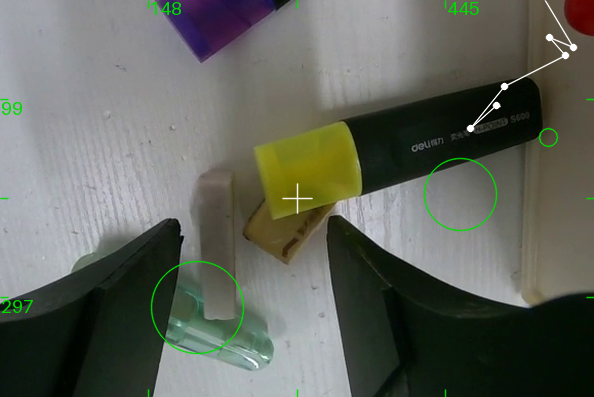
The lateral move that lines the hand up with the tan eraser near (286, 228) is 0.5 inches to the right.
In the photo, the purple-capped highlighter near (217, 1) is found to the left of the gripper.
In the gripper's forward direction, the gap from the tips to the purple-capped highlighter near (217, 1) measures 1.8 inches.
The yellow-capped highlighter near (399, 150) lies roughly 2.3 inches from the fingertips.
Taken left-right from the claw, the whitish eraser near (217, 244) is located 0.5 inches to the left.
